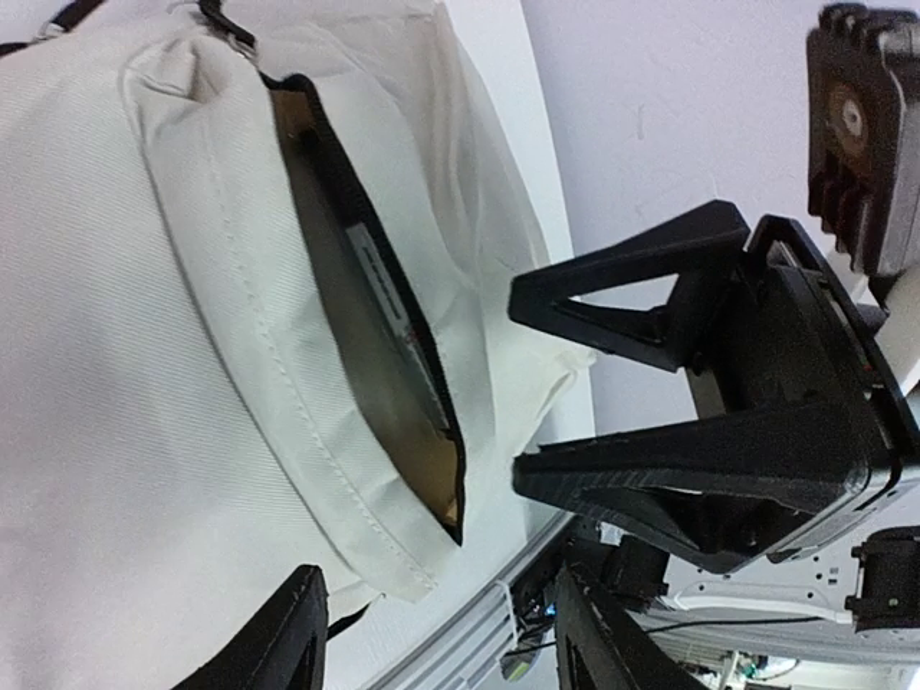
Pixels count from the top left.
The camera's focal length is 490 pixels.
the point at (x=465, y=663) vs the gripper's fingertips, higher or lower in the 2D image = Lower.
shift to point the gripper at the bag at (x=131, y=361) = 9.1 centimetres left and 2.9 centimetres up.
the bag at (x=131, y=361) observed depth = 12.1 centimetres.
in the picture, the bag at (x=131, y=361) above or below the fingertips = Above.
